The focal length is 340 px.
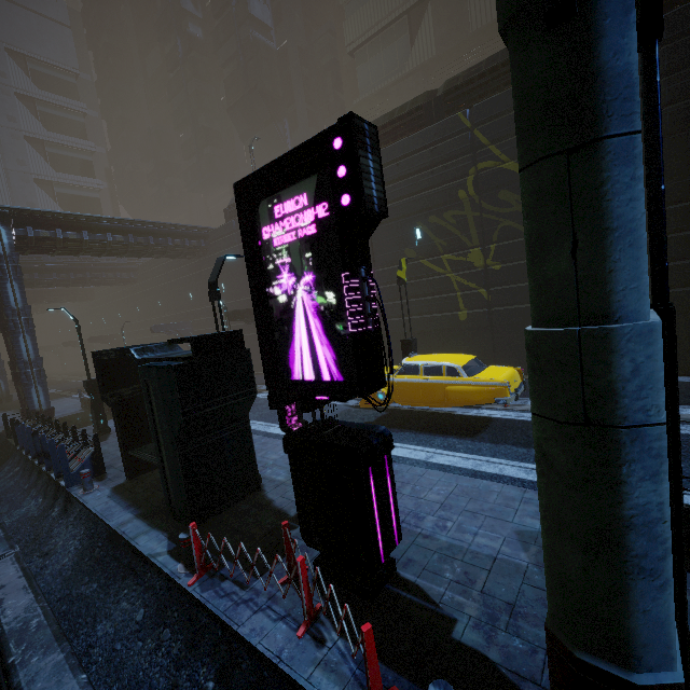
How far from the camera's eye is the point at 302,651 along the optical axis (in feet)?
13.6

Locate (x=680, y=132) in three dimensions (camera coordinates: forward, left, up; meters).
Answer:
(11.41, -11.10, 7.04)

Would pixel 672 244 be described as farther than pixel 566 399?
Yes

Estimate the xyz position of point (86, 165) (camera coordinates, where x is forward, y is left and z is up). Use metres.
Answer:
(56.59, 42.36, 29.45)

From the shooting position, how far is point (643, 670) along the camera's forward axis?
7.69 ft

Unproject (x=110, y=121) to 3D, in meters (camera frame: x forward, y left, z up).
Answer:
(62.56, 42.52, 40.57)

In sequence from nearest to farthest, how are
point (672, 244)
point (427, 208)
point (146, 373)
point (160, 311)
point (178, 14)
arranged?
point (146, 373), point (672, 244), point (427, 208), point (160, 311), point (178, 14)

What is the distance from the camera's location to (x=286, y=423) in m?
5.50

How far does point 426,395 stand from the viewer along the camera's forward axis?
404 inches

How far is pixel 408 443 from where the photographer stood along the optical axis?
9.75 meters

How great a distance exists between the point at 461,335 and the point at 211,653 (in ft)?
50.1

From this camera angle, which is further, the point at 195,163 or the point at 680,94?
the point at 195,163

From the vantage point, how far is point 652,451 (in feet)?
7.14

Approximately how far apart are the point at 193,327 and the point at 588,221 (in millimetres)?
34422

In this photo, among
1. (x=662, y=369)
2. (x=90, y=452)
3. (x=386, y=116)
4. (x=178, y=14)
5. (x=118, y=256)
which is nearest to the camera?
(x=662, y=369)

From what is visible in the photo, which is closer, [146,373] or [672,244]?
[146,373]

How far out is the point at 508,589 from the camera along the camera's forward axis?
4609mm

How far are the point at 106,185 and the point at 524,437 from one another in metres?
76.0

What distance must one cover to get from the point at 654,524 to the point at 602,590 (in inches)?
23.9

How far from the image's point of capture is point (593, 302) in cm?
221

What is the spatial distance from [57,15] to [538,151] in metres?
85.7

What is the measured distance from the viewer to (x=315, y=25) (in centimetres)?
4153

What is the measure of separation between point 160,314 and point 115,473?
30.3 meters
